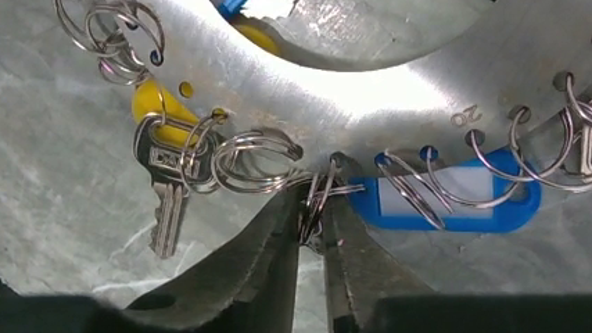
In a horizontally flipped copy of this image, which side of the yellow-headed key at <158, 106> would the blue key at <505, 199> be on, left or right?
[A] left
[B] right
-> A
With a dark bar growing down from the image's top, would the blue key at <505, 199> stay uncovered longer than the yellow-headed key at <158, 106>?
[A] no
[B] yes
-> B
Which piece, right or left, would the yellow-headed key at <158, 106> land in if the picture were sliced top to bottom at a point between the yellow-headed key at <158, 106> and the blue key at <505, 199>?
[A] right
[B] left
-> B
